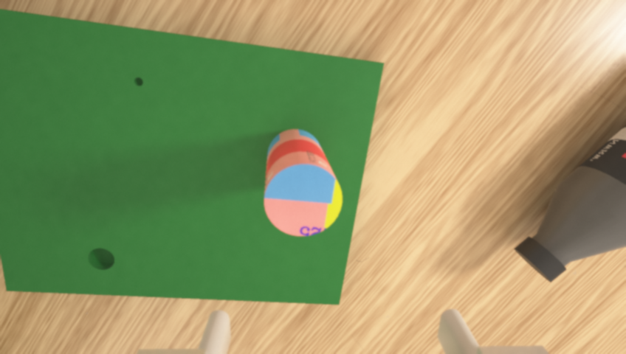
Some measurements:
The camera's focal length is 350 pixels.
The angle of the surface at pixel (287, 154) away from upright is 0 deg.
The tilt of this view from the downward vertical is 20 deg.
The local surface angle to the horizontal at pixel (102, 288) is 0 deg.
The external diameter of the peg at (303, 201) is 0.033 meters.
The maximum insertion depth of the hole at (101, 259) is 0.007 meters.
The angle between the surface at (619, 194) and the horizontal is 46 deg.
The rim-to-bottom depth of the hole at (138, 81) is 0.003 meters.
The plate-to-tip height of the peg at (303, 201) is 0.069 meters.
